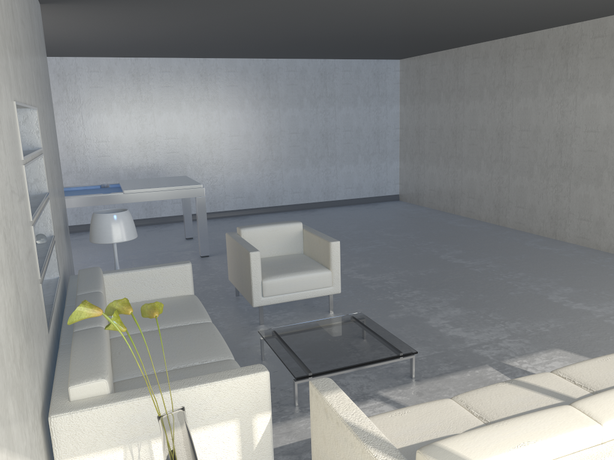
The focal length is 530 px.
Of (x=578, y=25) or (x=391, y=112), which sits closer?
(x=578, y=25)

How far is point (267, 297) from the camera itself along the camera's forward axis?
4.10 m

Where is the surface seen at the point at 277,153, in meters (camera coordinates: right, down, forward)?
(-0.49, -1.27, 8.82)

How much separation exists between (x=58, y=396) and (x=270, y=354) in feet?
5.89

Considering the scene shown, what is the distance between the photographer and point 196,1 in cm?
423

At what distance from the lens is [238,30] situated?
5667 mm

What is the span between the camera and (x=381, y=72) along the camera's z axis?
9245 mm

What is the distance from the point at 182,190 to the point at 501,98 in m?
4.37

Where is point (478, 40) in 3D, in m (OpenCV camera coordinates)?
(2.30, -2.54, 7.12)

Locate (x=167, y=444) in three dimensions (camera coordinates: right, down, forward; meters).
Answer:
(-0.44, 0.68, 1.69)

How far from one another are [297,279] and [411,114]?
5.89 m

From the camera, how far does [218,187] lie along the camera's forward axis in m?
8.56

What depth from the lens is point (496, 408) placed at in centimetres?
218

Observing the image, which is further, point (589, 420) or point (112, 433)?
point (112, 433)

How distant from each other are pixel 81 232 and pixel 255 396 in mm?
6624

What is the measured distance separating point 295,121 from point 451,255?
399 cm

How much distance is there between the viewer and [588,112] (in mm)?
5908

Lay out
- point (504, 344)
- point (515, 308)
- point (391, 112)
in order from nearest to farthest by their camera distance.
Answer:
point (504, 344) < point (515, 308) < point (391, 112)

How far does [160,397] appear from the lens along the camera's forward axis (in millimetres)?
1966

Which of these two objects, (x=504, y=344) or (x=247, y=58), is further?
(x=247, y=58)

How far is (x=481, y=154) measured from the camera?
7.62m

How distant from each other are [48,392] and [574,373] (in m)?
2.29

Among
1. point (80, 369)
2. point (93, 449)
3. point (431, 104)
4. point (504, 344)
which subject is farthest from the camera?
point (431, 104)
